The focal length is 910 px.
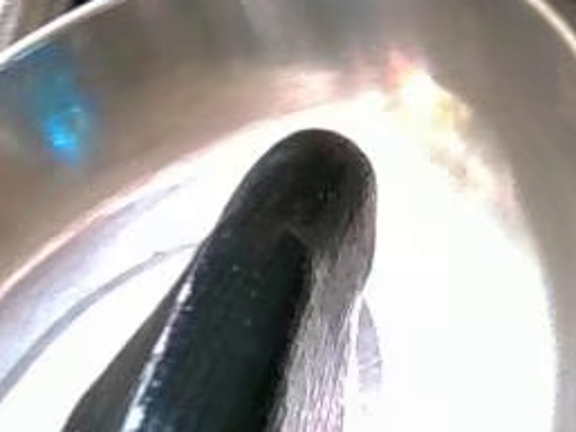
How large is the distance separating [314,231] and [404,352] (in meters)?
0.063

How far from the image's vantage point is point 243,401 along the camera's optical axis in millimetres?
63

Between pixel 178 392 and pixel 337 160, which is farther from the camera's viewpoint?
pixel 337 160

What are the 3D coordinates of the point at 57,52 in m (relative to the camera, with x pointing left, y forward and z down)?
(0.050, 0.209, -0.037)

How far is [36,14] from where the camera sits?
26.5 centimetres

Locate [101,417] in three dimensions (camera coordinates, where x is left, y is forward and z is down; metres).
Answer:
(0.012, 0.065, 0.014)

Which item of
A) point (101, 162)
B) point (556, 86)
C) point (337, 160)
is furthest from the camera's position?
point (101, 162)

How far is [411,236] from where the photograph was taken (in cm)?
15.0

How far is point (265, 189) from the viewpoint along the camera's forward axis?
84 mm

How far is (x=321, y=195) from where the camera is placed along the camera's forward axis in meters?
0.086

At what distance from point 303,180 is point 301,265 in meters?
0.016

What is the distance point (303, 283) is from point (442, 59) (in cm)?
9.2

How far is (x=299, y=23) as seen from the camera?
0.184 meters

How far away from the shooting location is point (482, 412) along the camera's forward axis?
124 mm

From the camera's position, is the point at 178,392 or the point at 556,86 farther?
the point at 556,86

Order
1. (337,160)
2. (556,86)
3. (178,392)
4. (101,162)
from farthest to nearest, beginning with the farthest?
(101,162) > (556,86) > (337,160) > (178,392)

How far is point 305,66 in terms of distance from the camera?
0.186 m

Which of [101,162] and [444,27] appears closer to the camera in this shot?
[444,27]

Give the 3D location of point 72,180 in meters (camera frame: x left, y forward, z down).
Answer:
(0.046, 0.211, -0.008)

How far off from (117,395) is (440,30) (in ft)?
0.340

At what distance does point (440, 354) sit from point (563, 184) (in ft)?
0.102

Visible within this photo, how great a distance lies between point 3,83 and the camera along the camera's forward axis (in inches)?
8.34

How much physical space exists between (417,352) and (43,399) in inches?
3.12
